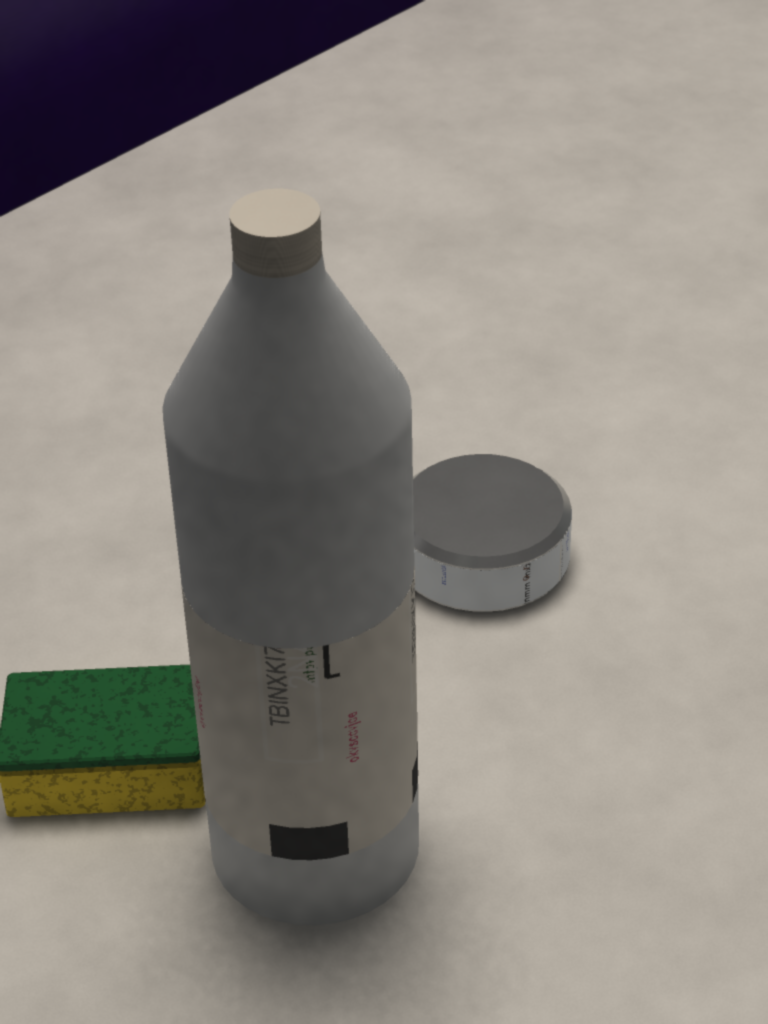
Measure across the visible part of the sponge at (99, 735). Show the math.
Physical span ~ 6.3 cm
Edge pixels: (97, 669), (103, 812)
Span in the image = sqrt((103 - 97)**2 + (812 - 669)**2) = 143 px
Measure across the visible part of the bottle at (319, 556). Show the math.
Physical span ~ 8.5 cm
Edge pixels: (179, 559), (413, 554)
Span in the image = sqrt((413 - 179)**2 + (559 - 554)**2) = 234 px
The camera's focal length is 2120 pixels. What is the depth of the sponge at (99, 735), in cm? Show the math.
Distance = focal length * physical span / span in the image = 2120 * 6.3 / 143 = 93.4 cm
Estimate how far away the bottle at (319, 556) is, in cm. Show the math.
Distance = focal length * physical span / span in the image = 2120 * 8.5 / 234 = 77.0 cm
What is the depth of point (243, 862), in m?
0.854
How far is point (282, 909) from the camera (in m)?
0.861
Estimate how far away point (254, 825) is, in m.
0.833
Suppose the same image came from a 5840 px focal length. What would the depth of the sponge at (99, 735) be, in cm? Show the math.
Distance = focal length * physical span / span in the image = 5840 * 6.3 / 143 = 257.3 cm
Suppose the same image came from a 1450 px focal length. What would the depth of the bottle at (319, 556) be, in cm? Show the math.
Distance = focal length * physical span / span in the image = 1450 * 8.5 / 234 = 52.7 cm
